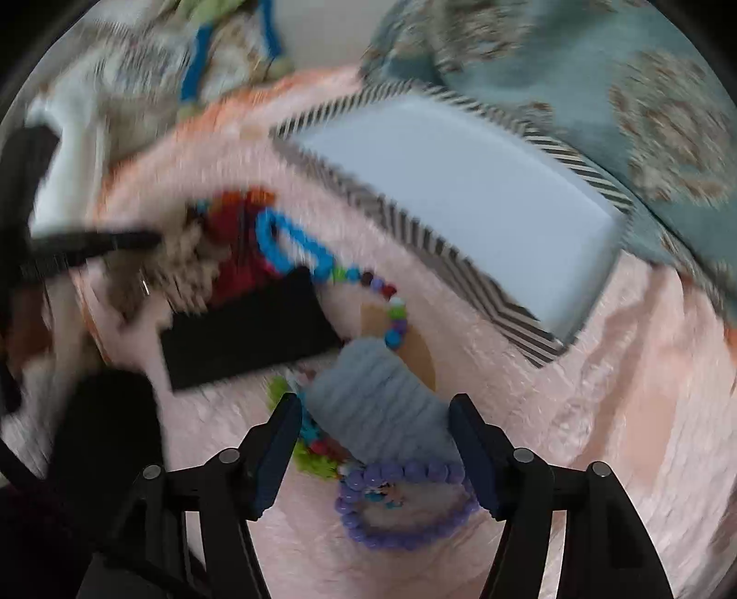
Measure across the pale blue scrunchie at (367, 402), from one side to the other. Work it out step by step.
Actual span ~ 4.5 cm
Edge pixels: (352, 455), (422, 383)
Span in pixels = sqrt((422 - 352)**2 + (455 - 383)**2) = 100 px
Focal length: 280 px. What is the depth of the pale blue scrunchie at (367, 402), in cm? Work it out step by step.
Depth = focal length * actual span / span in pixels = 280 * 4.5 / 100 = 12.6 cm
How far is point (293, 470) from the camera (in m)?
0.131
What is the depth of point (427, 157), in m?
0.242
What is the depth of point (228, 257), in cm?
17.3
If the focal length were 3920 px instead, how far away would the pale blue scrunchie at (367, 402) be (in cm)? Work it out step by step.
Depth = focal length * actual span / span in pixels = 3920 * 4.5 / 100 = 176.4 cm
